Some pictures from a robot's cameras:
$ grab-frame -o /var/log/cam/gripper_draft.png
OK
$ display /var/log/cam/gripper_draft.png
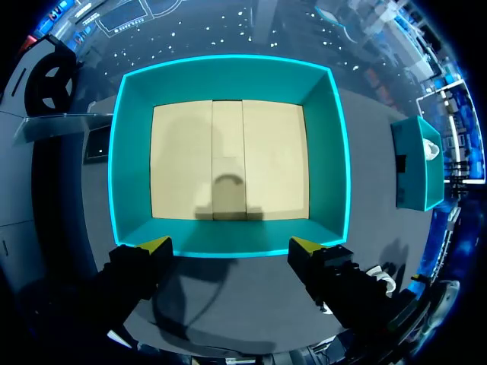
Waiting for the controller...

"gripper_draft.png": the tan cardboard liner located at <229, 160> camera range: 32.9 cm
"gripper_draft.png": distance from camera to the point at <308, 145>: 33.2 cm
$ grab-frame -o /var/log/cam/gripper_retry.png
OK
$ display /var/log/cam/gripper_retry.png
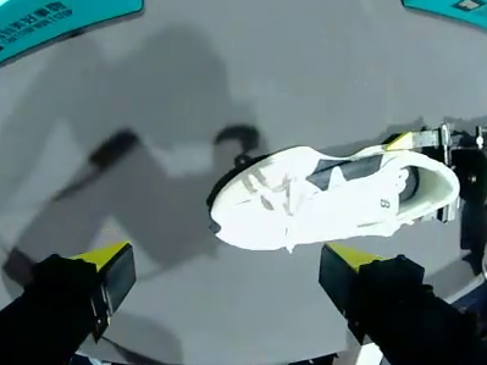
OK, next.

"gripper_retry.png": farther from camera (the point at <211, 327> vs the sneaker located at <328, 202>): The point at <211, 327>
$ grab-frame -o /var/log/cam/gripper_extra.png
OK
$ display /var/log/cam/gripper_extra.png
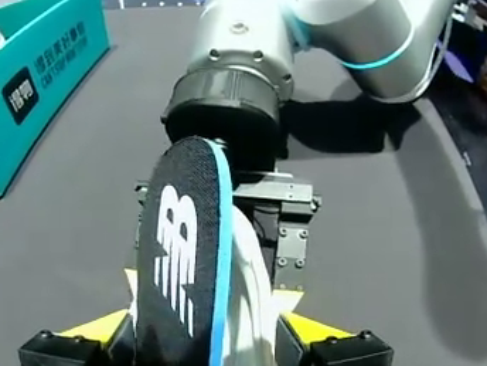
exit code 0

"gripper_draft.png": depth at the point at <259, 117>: 32.9 cm
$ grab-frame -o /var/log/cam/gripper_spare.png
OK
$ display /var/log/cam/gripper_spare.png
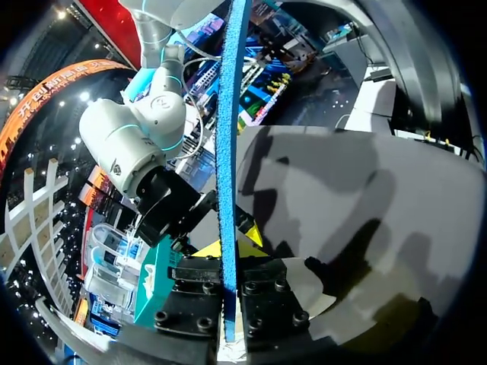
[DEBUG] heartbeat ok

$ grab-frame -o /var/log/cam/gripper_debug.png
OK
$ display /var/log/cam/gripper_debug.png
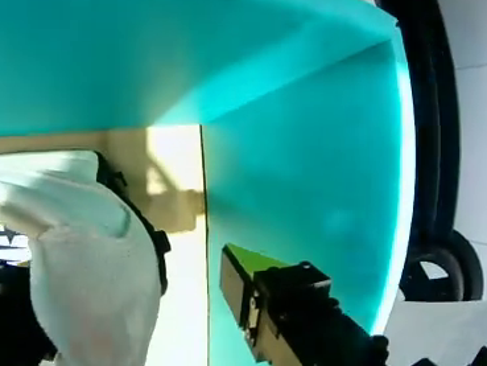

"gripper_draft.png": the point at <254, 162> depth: 33.1 cm
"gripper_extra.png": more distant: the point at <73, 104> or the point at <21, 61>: The point at <73, 104>
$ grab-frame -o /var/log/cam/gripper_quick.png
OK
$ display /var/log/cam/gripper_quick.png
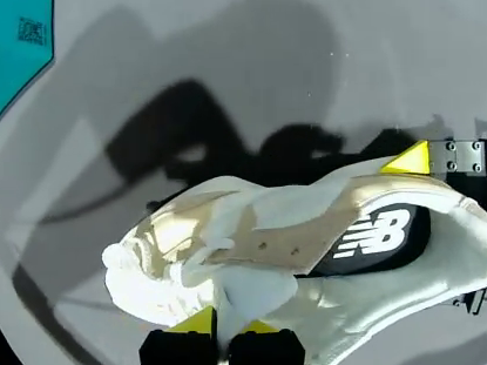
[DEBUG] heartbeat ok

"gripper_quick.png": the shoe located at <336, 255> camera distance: 15.9 cm
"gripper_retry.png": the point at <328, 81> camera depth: 30.4 cm
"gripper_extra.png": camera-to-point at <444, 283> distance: 24.6 cm
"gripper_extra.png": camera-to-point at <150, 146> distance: 32.9 cm
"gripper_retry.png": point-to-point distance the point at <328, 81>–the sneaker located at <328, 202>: 16.1 cm
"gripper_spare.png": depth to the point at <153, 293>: 31.3 cm
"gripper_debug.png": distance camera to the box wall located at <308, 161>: 10.0 cm
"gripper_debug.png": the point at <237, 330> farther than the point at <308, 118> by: 6.7 cm
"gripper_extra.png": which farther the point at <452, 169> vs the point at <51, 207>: The point at <452, 169>
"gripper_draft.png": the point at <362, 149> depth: 34.7 cm
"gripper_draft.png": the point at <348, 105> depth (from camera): 34.4 cm
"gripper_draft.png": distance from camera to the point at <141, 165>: 28.6 cm
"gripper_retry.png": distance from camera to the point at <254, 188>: 27.6 cm
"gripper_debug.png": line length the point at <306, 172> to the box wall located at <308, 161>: 0.4 cm
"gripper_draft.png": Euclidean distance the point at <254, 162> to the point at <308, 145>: 12.9 cm
